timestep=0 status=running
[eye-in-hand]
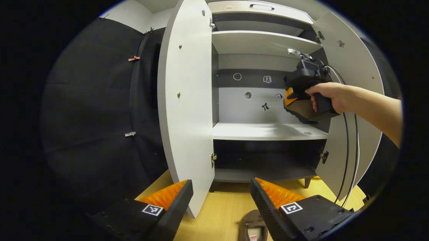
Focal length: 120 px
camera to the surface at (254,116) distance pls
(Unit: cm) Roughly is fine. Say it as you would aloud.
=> Sixty-four centimetres.
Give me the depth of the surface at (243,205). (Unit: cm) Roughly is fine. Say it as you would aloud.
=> Thirty-seven centimetres.
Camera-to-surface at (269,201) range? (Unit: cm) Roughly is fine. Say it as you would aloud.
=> Eight centimetres.
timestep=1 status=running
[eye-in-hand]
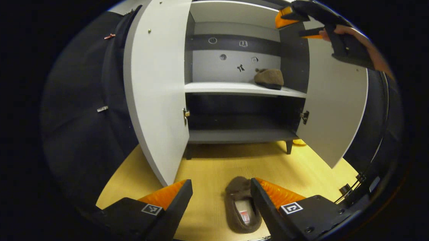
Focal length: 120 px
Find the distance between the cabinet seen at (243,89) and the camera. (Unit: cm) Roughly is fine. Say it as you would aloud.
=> Thirty-six centimetres.
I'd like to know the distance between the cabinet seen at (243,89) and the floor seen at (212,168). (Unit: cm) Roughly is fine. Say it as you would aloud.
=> Thirty-five centimetres.
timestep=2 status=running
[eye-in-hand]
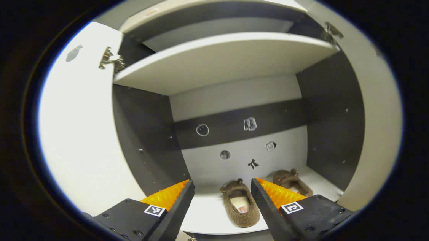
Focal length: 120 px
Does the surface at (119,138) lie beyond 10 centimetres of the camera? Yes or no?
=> Yes.
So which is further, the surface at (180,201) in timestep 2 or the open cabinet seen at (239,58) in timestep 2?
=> The open cabinet seen at (239,58) in timestep 2.
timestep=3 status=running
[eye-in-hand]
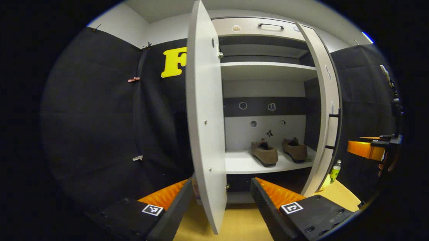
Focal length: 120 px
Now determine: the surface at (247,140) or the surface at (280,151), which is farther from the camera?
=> The surface at (247,140).
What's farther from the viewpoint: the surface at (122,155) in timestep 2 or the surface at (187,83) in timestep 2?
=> The surface at (187,83) in timestep 2.
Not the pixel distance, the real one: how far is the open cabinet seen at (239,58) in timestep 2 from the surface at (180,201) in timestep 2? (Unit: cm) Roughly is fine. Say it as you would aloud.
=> Twenty-nine centimetres.
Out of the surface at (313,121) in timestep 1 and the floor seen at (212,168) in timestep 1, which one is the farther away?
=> The floor seen at (212,168) in timestep 1.
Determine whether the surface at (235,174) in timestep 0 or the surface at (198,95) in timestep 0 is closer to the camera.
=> The surface at (198,95) in timestep 0.
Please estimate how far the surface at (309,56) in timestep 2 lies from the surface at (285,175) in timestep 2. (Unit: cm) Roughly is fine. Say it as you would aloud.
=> Thirty-nine centimetres.
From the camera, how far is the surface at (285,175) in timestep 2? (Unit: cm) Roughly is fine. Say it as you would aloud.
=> Twenty-nine centimetres.
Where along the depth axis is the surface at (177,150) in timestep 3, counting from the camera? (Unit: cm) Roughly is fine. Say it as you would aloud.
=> Ninety-one centimetres.
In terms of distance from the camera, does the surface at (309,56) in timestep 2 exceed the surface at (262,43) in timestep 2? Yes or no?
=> Yes.
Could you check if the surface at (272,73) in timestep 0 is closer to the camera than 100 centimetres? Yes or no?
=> Yes.
